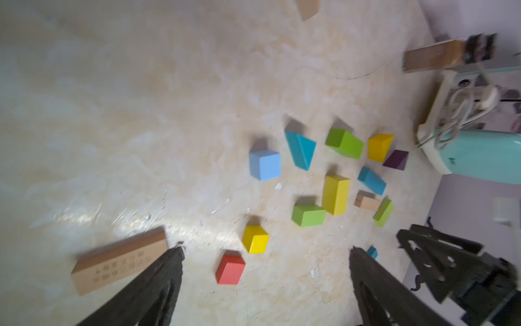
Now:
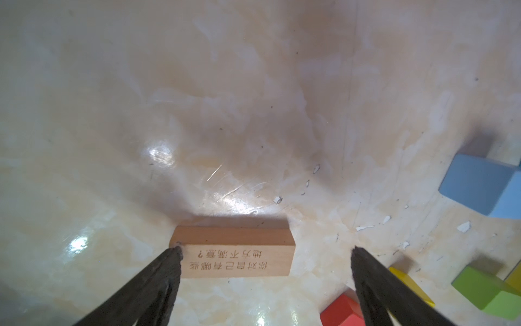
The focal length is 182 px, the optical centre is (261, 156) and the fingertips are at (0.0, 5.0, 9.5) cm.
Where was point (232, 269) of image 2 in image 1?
[126, 271]
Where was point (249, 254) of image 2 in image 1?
[134, 256]
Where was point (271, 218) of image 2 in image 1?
[149, 230]
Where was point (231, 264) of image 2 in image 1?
[124, 268]
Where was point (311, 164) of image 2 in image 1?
[161, 189]
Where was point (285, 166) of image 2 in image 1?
[144, 197]
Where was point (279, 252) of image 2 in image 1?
[156, 246]
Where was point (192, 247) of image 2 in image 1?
[89, 269]
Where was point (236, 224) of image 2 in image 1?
[123, 243]
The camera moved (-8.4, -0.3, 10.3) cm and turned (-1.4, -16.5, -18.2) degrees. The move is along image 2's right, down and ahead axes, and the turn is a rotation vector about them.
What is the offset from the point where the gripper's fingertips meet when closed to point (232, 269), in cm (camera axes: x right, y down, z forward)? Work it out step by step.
In image 1: (126, 271)
Lens distortion: small
Without the rotation = (126, 271) rotated by (1.4, 16.5, 18.2) degrees = (173, 215)
Disparity in x = 173 - 232 = -59 px
Pixels from centre = 173 - 261 = -88 px
Depth = (focal length · move right - pixels from centre · move ahead) / disparity = (182 · (-8.4) - (-88) · 10.3) / (-59) = (-1528.8 - (-906.4)) / (-59) = -622.4 / (-59) = 10.5 cm
Right of the camera ≈ -1.7 cm
Down from the camera ≈ 6.1 cm
Offset = (right, down, depth) - fingertips = (-1.7, 6.1, 10.5) - (0.0, 5.0, 9.5) = (-1.7, 1.1, 1.0) cm
Between the fingers? maybe
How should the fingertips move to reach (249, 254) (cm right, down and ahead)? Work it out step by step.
In image 1: (134, 256)
Lens distortion: small
Without the rotation = (134, 256) rotated by (1.4, 16.5, 18.2) degrees = (182, 206)
Disparity in x = 182 - 249 = -67 px
Pixels from centre = 182 - 261 = -79 px
Depth = (focal length · move right - pixels from centre · move ahead) / disparity = (182 · (-8.4) - (-79) · 10.3) / (-67) = (-1528.8 - (-813.7)) / (-67) = -715.1 / (-67) = 10.7 cm
Right of the camera ≈ -0.8 cm
Down from the camera ≈ 5.4 cm
Offset = (right, down, depth) - fingertips = (-0.8, 5.4, 10.7) - (0.0, 5.0, 9.5) = (-0.8, 0.4, 1.2) cm
Between the fingers? maybe
